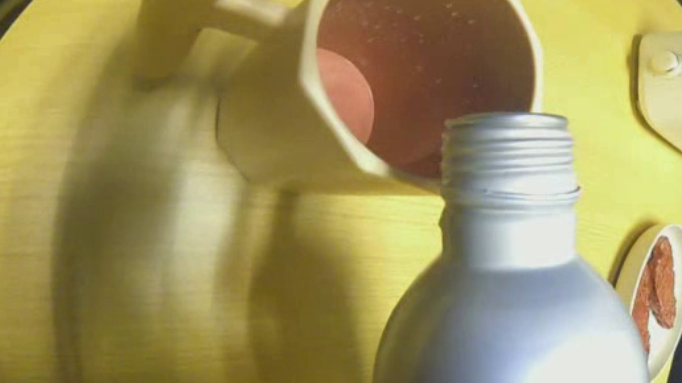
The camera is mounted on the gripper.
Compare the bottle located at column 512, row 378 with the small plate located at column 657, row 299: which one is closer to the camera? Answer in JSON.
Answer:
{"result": "bottle"}
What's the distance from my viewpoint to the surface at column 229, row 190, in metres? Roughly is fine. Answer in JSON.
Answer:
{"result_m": 0.22}
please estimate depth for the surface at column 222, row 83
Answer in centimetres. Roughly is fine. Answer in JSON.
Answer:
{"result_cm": 23}
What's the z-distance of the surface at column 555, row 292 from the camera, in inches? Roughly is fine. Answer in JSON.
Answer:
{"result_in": 3}
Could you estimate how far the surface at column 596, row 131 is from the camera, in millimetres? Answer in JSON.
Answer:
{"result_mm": 347}
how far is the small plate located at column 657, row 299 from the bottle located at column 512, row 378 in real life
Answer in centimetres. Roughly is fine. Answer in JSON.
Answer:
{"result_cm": 44}
